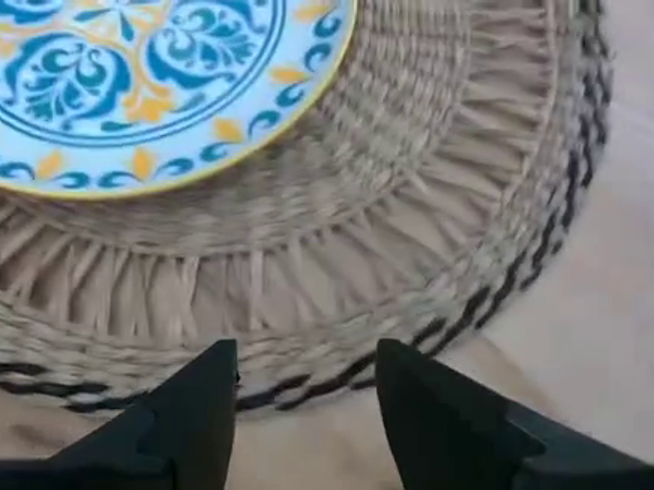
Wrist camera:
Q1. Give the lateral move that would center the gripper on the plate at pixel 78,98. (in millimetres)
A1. left: 89 millimetres

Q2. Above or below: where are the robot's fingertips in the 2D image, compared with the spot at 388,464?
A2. above

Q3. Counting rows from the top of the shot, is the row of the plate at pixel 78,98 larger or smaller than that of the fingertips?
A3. smaller

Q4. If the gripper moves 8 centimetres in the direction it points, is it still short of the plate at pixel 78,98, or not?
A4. yep

